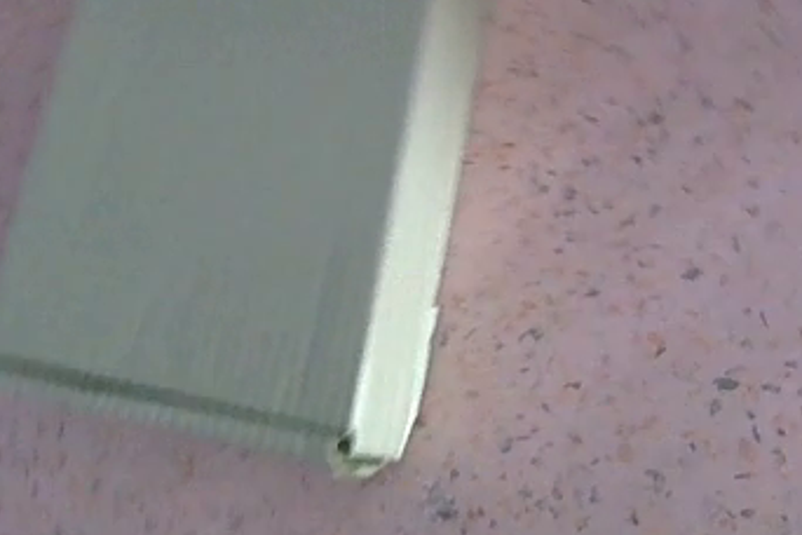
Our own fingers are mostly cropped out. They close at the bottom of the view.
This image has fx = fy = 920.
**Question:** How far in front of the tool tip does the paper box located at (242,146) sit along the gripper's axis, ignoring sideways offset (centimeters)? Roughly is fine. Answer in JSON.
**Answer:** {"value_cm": 13}

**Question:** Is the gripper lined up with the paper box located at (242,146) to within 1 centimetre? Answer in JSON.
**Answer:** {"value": false}

